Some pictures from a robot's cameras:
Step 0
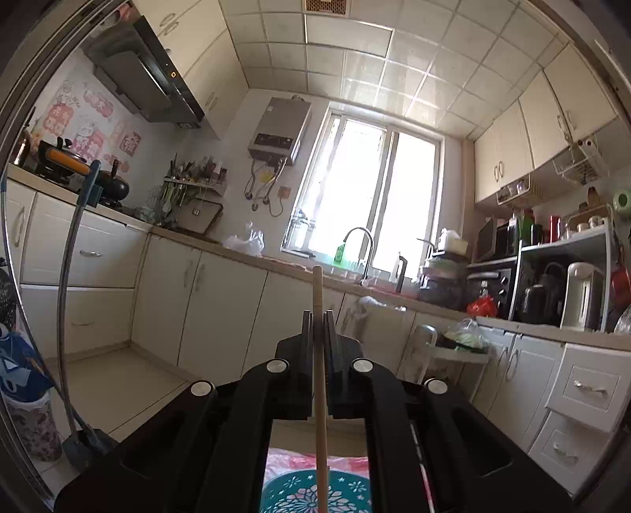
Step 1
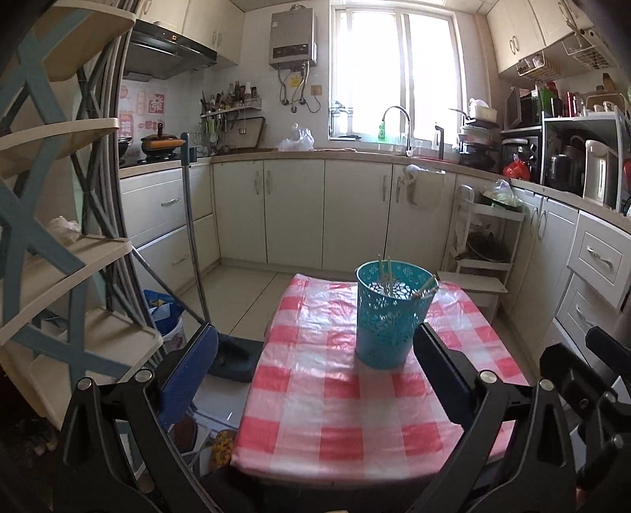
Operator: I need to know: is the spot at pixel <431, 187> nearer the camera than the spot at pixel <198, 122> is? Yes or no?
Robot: yes
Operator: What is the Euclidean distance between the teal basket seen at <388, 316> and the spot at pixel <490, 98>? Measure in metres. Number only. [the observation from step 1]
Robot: 2.08
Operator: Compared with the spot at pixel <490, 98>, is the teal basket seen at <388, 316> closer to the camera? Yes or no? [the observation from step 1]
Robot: yes
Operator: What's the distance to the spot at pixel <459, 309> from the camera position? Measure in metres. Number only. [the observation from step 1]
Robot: 0.55
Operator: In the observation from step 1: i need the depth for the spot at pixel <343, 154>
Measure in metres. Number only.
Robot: 1.27
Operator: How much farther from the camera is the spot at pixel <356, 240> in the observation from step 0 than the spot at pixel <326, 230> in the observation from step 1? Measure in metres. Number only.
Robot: 0.29
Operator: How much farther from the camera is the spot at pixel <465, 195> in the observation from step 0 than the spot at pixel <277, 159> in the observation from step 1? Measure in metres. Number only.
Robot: 0.36
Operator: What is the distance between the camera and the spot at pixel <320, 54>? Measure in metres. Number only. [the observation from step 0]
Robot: 1.34
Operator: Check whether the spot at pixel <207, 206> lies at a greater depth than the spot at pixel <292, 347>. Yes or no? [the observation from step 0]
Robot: yes
